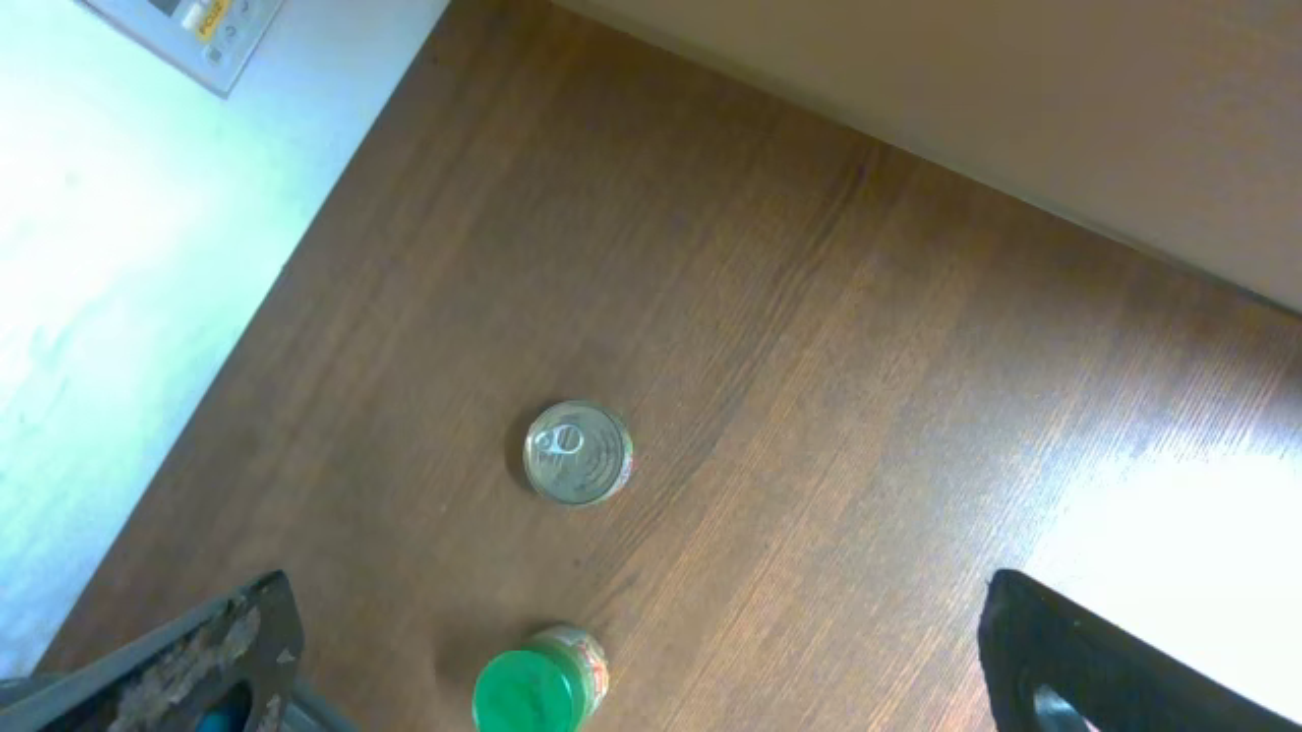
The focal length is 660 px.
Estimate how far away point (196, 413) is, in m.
0.593
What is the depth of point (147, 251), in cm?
48.8
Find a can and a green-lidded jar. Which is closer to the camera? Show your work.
Can: pixel (576, 440), depth ≈ 47.6 cm
Green-lidded jar: pixel (544, 682), depth ≈ 39.9 cm
Comparison: 39.9 < 47.6
Closer to the camera: green-lidded jar
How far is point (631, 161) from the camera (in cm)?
54.3
